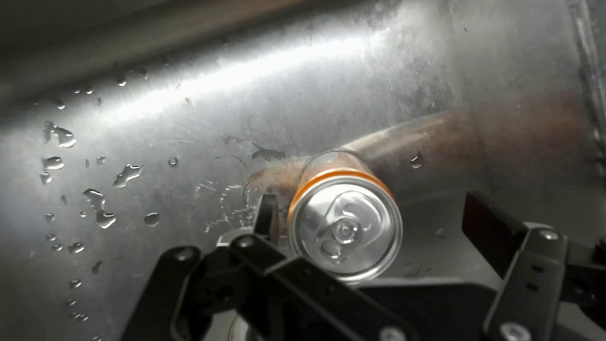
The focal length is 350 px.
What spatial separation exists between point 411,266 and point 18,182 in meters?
0.29

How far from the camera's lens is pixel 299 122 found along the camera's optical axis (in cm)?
24.5

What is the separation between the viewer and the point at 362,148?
244mm

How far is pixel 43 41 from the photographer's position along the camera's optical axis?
223 mm

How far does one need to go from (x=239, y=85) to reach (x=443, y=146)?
14.5cm

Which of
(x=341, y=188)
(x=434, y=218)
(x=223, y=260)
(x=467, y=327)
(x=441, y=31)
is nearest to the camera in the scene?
(x=467, y=327)

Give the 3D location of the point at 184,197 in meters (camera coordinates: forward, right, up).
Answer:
(0.251, -0.087, -0.019)

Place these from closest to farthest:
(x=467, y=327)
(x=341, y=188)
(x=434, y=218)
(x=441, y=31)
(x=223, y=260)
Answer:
(x=467, y=327) < (x=223, y=260) < (x=341, y=188) < (x=441, y=31) < (x=434, y=218)

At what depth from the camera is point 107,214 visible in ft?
0.83

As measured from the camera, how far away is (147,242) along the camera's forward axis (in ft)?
0.84

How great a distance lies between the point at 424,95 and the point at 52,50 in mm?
251

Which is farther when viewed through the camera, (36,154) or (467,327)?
(36,154)

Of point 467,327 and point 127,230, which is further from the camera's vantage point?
point 127,230

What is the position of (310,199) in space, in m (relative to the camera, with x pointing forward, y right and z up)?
(0.164, 0.003, -0.014)

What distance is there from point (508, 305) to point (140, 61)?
0.813ft

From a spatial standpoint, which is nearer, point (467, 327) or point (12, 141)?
point (467, 327)

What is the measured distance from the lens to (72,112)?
24.4cm

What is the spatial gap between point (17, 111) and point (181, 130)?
11.4 cm

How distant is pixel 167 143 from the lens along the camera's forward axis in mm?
246

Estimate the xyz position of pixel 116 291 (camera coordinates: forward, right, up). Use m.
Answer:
(0.260, -0.141, -0.090)

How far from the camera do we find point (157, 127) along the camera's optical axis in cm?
24.5

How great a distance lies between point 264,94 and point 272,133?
2.7 centimetres

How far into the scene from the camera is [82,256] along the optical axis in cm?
25.6
